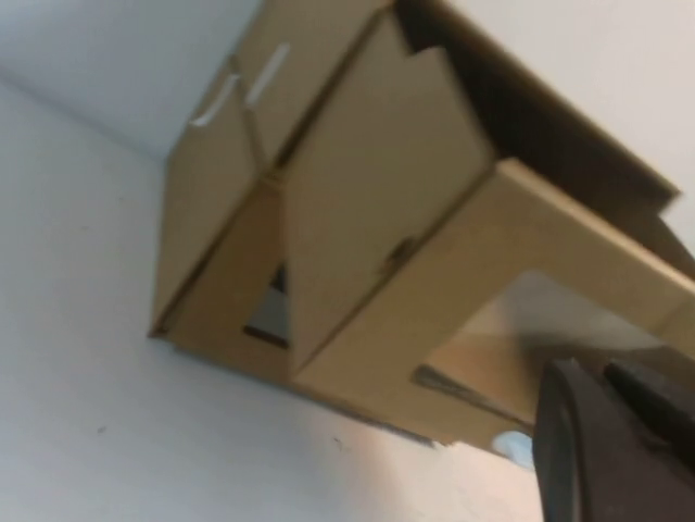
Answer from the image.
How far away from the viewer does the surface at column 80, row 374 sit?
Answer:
Roughly 406 millimeters
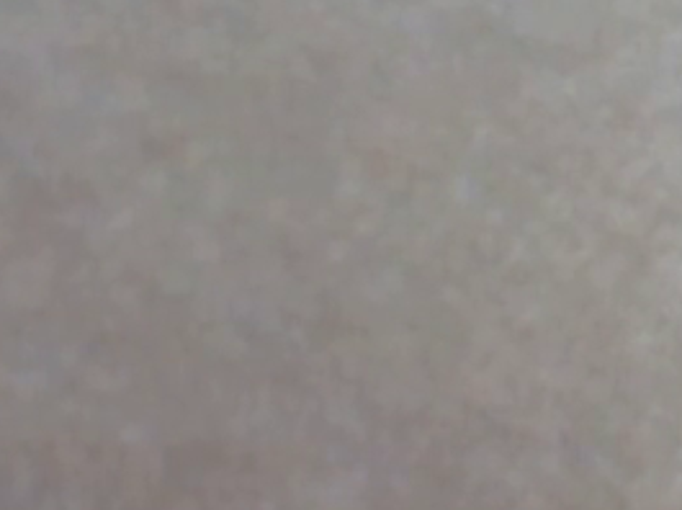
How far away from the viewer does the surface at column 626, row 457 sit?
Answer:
Roughly 150 millimeters
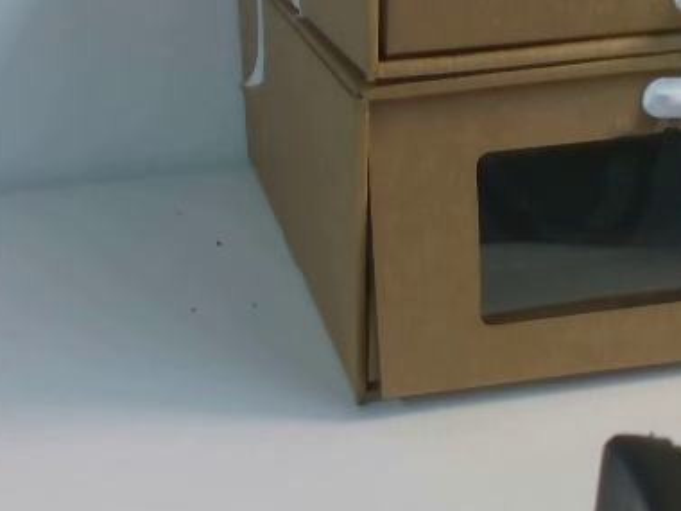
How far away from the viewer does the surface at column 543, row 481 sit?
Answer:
Roughly 439 millimeters
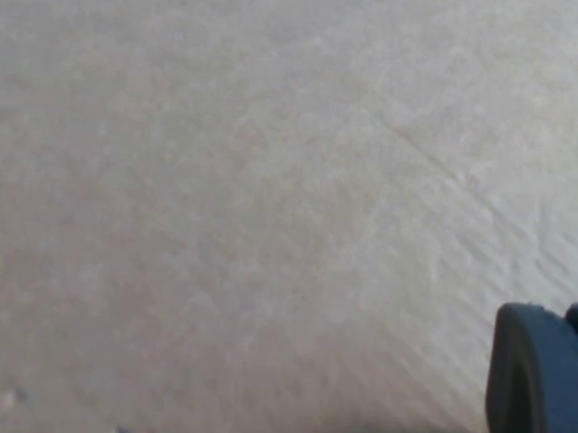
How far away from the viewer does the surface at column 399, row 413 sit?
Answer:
Roughly 143 millimeters
